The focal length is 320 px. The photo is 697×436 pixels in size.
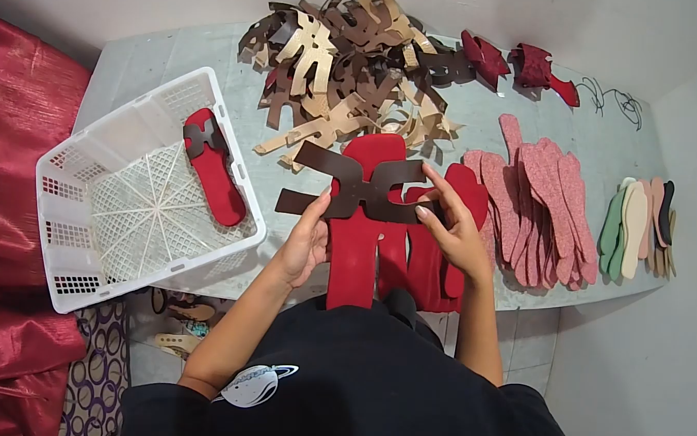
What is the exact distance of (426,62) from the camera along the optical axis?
63.7 centimetres

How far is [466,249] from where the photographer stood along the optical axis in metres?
0.353

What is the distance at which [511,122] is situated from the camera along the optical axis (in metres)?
0.694

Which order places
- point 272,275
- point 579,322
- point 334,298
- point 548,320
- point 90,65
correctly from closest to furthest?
1. point 272,275
2. point 334,298
3. point 90,65
4. point 579,322
5. point 548,320

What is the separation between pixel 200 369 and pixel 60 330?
74.9cm

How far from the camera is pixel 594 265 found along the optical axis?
0.606 metres

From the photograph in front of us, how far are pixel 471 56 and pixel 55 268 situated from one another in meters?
1.033

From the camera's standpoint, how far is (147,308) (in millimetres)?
1234

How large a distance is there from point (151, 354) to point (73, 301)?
0.977 metres

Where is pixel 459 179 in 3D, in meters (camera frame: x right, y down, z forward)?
(0.204, -0.068, 0.554)

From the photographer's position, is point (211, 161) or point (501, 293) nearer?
point (211, 161)

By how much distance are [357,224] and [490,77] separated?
572mm

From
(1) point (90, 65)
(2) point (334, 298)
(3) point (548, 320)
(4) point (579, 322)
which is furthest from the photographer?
(3) point (548, 320)

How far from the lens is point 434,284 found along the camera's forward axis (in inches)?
22.98

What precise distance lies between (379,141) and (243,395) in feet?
0.926

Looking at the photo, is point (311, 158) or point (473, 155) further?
point (473, 155)

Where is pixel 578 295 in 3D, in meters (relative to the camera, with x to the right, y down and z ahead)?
(0.604, 0.206, 0.650)

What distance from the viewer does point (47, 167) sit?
457 mm

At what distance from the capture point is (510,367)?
1320mm

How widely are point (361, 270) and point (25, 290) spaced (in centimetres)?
117.1

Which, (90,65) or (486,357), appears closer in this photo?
(486,357)

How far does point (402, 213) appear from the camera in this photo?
36.9 cm

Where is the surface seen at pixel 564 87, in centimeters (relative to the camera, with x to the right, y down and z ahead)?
(65.3, -36.1, 72.1)
